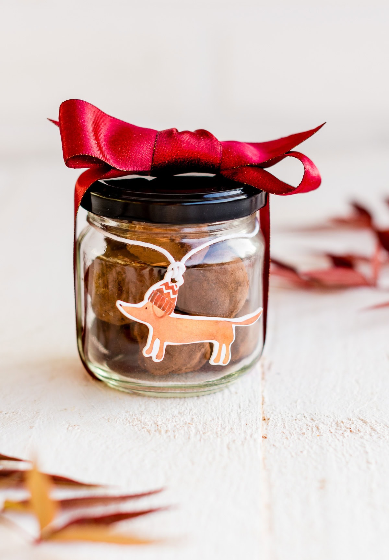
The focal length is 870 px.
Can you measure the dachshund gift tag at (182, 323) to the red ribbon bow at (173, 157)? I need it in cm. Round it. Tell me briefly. About 6 centimeters, straight-line.
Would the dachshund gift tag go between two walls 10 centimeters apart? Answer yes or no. yes
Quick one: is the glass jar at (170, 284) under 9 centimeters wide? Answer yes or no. yes
